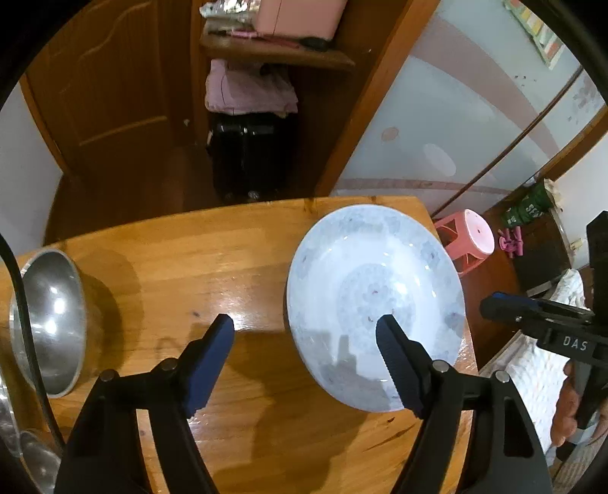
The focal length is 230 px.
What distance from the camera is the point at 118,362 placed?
0.438ft

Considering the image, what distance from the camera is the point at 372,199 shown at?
252 mm

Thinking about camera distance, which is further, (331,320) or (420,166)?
(420,166)

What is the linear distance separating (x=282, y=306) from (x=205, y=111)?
1.078 m

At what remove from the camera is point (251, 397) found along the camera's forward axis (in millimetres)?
153

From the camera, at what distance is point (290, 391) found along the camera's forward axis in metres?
0.161

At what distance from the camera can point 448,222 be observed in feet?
3.305

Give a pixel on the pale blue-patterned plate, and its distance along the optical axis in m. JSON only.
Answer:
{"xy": [374, 304], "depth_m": 0.198}

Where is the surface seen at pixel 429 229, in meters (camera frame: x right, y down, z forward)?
(0.158, -0.035, 0.259)

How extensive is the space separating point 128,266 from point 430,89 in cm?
61.3

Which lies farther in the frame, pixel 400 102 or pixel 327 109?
pixel 327 109

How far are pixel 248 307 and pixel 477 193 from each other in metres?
1.365

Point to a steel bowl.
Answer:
(49, 319)

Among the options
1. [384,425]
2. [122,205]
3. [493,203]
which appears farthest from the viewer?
[493,203]

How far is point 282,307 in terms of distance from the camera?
0.186m

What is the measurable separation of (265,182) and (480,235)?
3.299 ft

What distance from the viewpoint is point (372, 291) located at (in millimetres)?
201

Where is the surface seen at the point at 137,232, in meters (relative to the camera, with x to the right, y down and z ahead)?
(-0.153, -0.023, 0.177)

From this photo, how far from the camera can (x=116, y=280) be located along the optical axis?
6.17 inches
